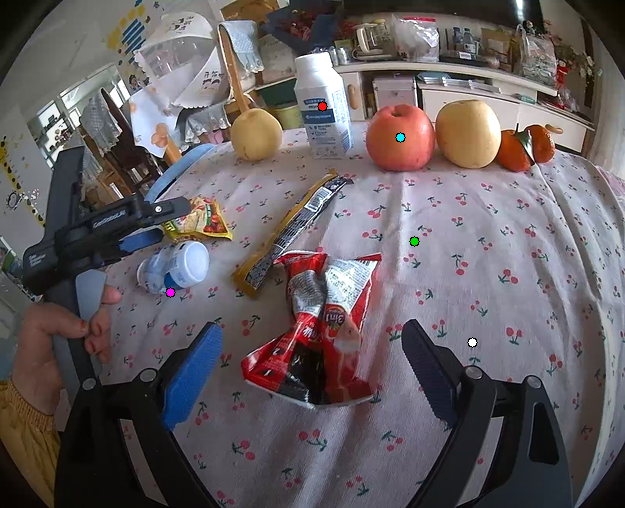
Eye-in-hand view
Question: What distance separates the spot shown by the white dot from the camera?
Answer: 12 cm

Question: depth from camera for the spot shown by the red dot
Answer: 23 cm

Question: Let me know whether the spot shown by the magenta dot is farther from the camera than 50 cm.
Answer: No

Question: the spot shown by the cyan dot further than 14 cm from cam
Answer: Yes

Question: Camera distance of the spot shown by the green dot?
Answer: 18 cm

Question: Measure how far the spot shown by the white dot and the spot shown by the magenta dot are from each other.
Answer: 26 cm

